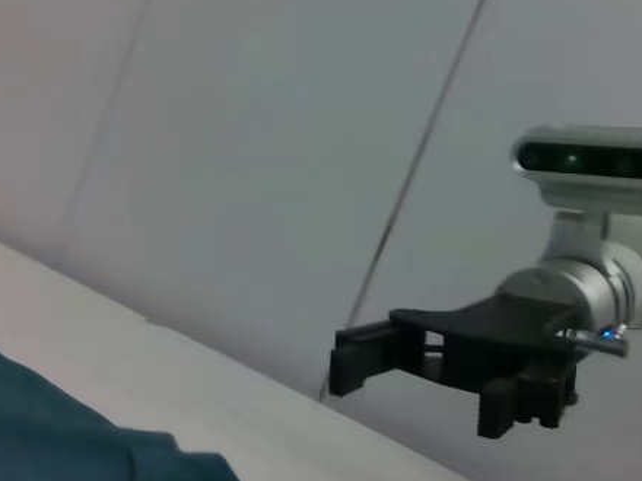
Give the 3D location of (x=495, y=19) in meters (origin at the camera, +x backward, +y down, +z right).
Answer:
(-0.916, -0.229, 0.180)

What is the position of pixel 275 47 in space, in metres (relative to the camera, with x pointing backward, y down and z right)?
(-0.993, -0.218, -0.052)

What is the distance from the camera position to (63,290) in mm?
954

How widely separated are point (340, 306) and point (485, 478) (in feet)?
0.73

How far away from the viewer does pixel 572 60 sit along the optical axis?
2.915 ft

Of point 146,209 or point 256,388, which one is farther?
point 146,209

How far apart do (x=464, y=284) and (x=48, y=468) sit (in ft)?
1.66

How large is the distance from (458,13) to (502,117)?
121mm

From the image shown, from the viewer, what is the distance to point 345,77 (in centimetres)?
96.4

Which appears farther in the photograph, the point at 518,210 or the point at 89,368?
the point at 518,210

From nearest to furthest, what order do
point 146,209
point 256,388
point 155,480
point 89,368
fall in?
1. point 155,480
2. point 89,368
3. point 256,388
4. point 146,209

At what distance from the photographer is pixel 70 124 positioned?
1.07 m

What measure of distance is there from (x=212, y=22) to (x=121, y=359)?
430 mm

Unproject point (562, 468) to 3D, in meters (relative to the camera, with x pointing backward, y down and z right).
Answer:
(-0.866, 0.218, 0.230)

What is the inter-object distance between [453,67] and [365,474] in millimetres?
429

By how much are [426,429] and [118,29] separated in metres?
0.58

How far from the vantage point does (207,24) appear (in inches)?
40.25

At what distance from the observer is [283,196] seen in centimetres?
97.6

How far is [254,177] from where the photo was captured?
0.99 m

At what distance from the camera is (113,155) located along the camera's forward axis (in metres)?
1.05

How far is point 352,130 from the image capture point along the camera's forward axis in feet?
3.14

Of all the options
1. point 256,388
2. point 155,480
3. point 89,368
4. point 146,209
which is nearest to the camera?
point 155,480
